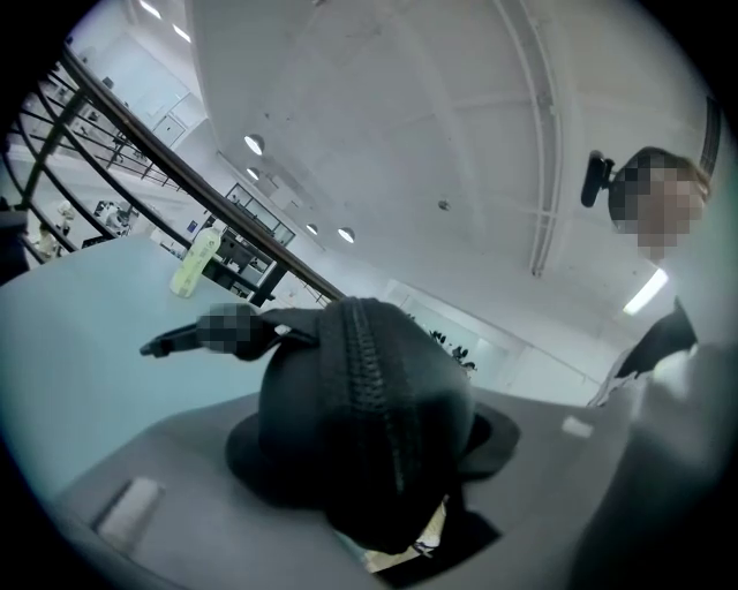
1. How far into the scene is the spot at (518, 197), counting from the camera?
about 2.014m
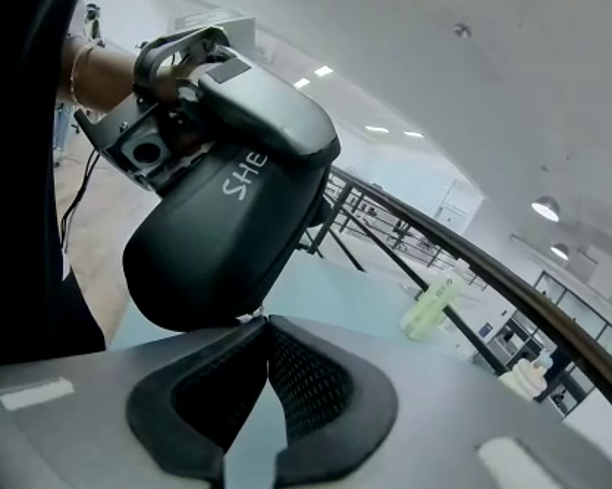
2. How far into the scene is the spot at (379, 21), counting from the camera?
about 1.992m
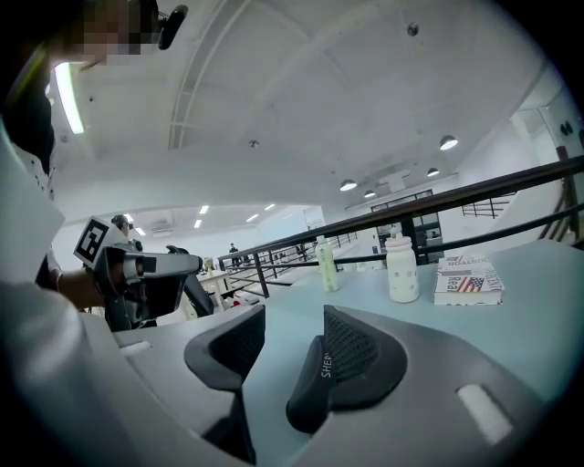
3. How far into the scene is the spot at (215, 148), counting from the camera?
about 2.631m
